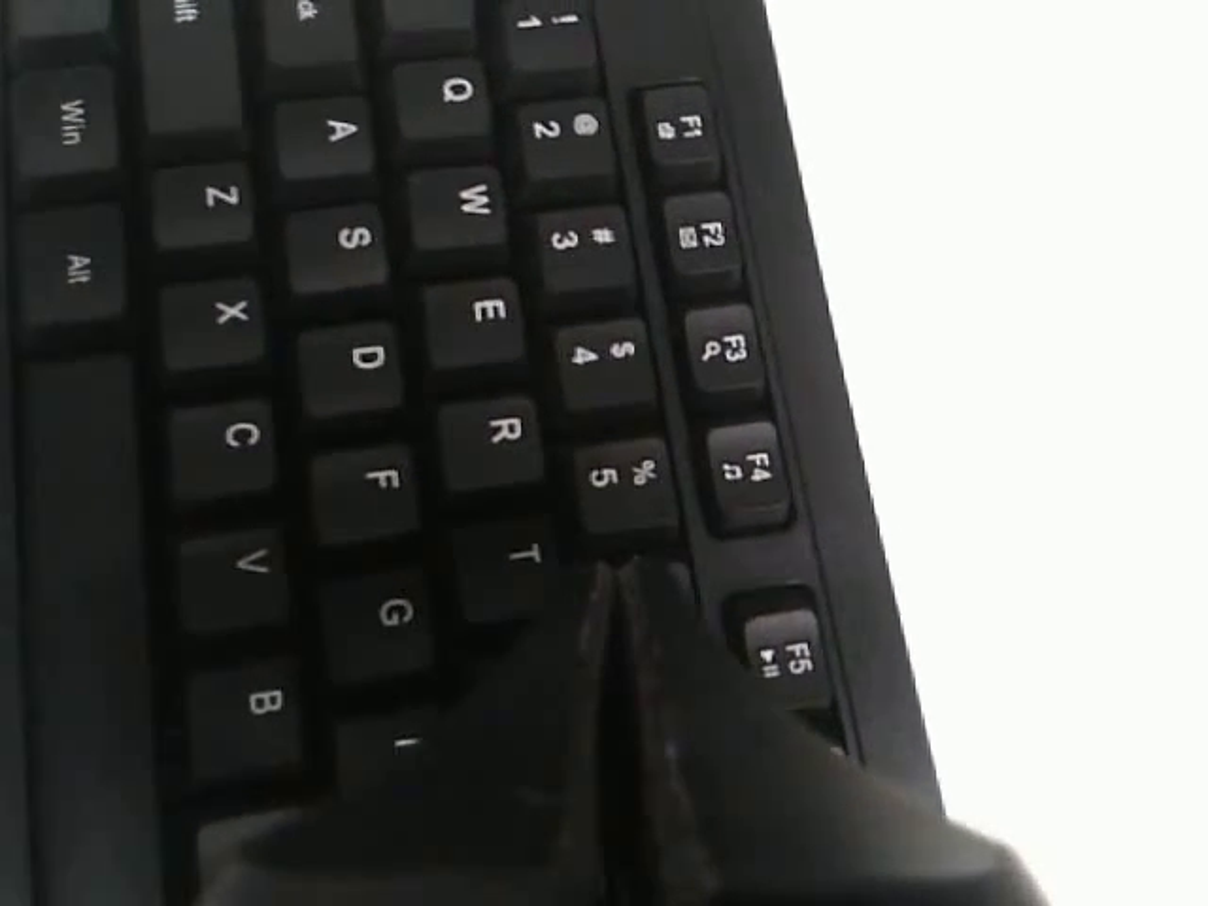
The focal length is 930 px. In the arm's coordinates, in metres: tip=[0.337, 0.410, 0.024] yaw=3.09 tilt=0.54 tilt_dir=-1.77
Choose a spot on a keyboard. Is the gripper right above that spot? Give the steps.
Keyboard: pixel (418, 306)
Where the gripper would land: (601, 666)
Offset right in the image: about -0.030 m
Offset up in the image: about 0.053 m
Image right, in the arm's axes = (cos(yaw), sin(yaw)) = (cos(3.09), sin(3.09)) = (-0.999, 0.052)
Image up, in the arm's axes = (-sin(yaw), cos(yaw)) = (-0.052, -0.999)
Move = offset right * image right + offset up * image up = -0.030 * (-0.999, 0.052) + 0.053 * (-0.052, -0.999) = (0.027, -0.055) m
Target = tip + move = (0.337, 0.410) + (0.027, -0.055) = (0.364, 0.355) m
Distance to move = sqrt(0.027^2 + (-0.055)^2) = 0.061 m
Lined up (within 0.02 m)? 0.061 >= 0.02, so no
